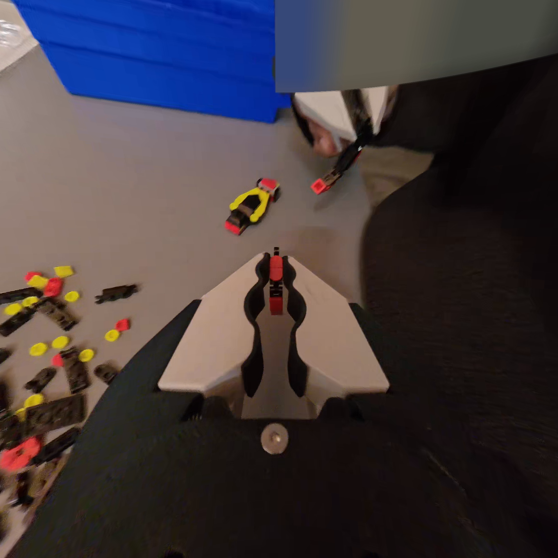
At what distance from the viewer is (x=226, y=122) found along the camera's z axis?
0.33 metres

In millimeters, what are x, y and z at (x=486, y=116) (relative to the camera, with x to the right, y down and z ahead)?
(222, -174, 251)

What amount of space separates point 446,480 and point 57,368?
206mm

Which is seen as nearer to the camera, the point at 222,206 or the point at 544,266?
the point at 544,266

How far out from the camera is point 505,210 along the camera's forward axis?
0.17 m

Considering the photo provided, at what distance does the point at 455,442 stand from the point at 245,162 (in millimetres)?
316

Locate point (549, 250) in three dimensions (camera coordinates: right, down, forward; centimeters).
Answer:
(16.2, -1.7, 14.0)

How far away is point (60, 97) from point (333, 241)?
14.85 inches

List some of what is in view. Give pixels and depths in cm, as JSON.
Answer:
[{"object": "grey table", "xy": [151, 181], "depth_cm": 24.9}, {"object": "blue bin", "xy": [169, 51], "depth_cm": 26.6}]

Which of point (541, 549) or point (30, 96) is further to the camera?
point (30, 96)

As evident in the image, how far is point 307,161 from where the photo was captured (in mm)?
324

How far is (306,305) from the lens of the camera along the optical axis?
0.09m

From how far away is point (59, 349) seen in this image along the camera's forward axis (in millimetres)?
157

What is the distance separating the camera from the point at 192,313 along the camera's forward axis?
0.09 meters

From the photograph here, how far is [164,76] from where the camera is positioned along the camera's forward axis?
28.7 cm

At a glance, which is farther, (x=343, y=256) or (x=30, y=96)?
(x=30, y=96)

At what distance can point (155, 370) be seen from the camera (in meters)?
0.07

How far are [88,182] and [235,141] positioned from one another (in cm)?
17.8
